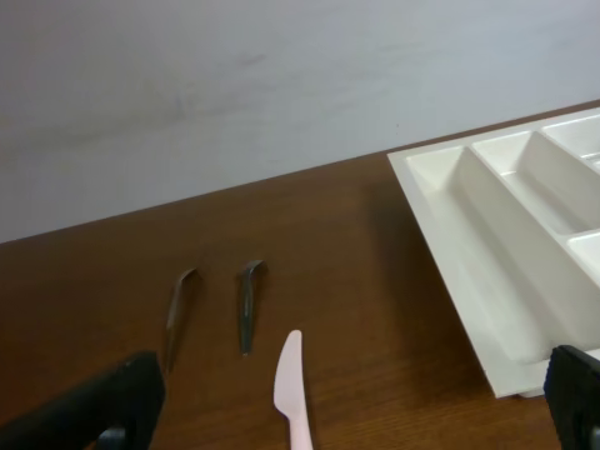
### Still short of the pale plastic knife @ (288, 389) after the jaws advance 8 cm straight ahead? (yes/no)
yes

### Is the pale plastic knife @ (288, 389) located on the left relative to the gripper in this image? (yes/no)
yes

